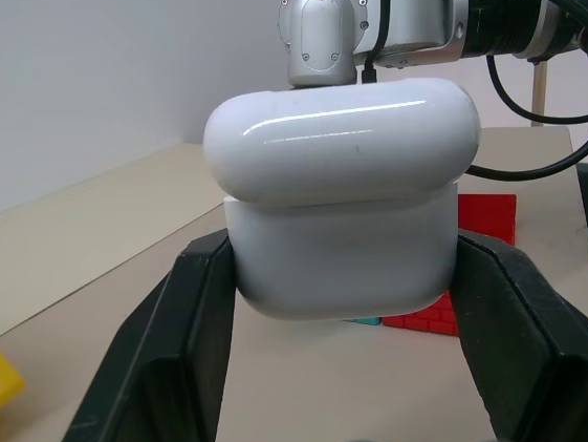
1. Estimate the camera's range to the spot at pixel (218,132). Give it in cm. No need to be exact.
about 7cm
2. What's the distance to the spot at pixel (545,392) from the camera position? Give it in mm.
about 60mm
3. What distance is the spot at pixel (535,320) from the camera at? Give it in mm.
about 62mm
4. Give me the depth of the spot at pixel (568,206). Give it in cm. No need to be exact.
about 35cm
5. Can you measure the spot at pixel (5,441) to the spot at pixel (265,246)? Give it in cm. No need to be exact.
about 21cm
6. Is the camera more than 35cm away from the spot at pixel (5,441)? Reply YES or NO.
NO
